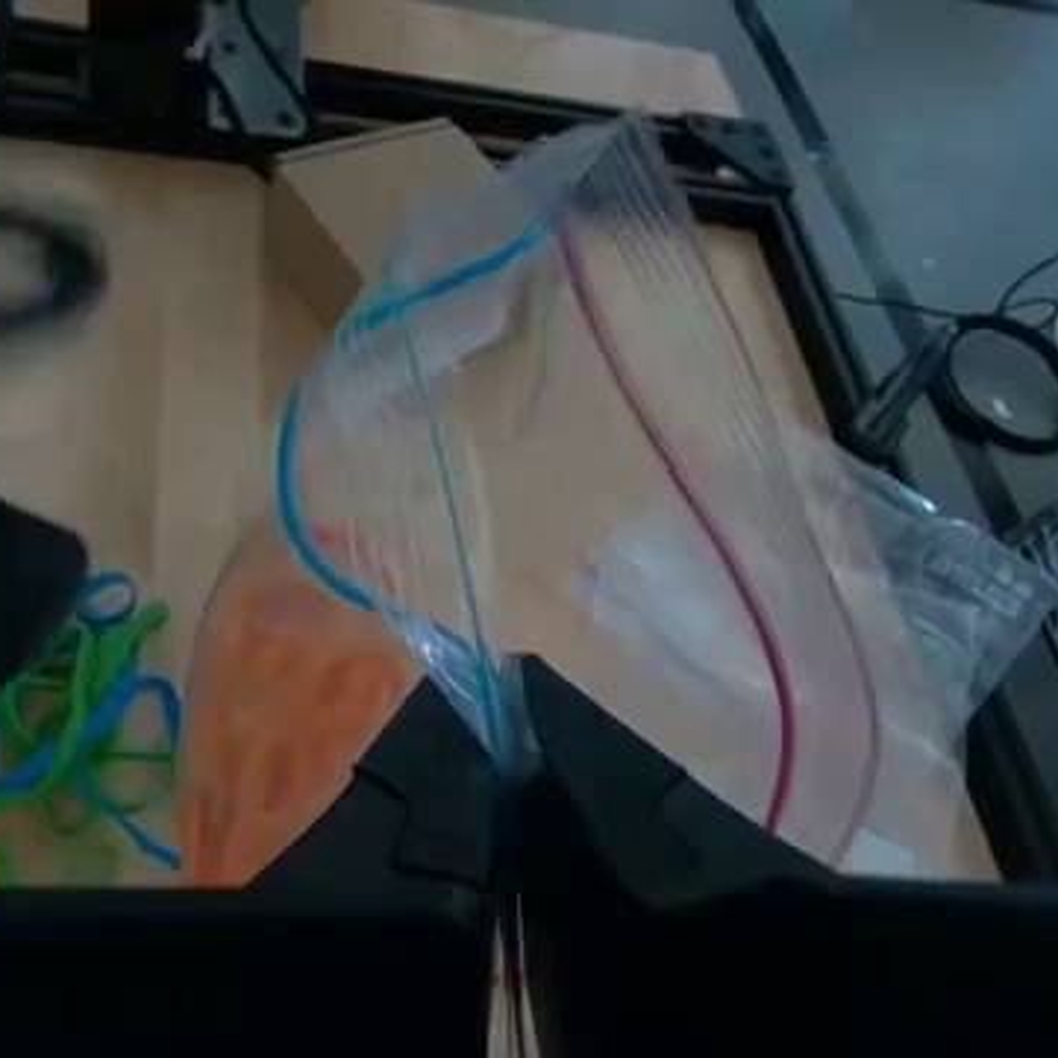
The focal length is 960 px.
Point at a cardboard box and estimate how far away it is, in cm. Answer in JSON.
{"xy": [354, 186], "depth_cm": 44.4}
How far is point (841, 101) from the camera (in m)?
2.205
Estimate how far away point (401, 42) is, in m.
0.593
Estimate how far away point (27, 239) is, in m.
0.454
